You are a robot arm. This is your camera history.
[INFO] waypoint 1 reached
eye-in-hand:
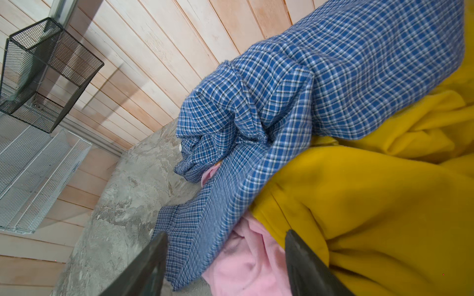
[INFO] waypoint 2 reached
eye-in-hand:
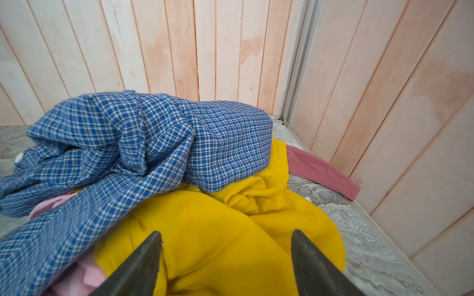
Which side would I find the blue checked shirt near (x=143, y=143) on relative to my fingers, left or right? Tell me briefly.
Easy: left.
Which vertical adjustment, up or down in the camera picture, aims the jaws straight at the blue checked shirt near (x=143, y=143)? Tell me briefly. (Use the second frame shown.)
Camera frame says up.
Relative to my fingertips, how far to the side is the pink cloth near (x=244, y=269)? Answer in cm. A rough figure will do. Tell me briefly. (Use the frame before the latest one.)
Around 2 centimeters to the right.
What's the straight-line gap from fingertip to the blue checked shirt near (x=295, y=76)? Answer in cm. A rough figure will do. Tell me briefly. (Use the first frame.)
About 11 centimeters straight-line.
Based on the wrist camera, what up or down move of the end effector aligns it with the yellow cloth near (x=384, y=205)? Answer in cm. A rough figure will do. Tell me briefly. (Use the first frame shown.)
You need 1 centimeter up.
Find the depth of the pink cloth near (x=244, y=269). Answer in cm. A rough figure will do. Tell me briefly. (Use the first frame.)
It's 18 centimeters away.
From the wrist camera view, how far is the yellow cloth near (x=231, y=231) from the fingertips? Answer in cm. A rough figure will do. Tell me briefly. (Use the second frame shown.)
The gap is 5 centimeters.
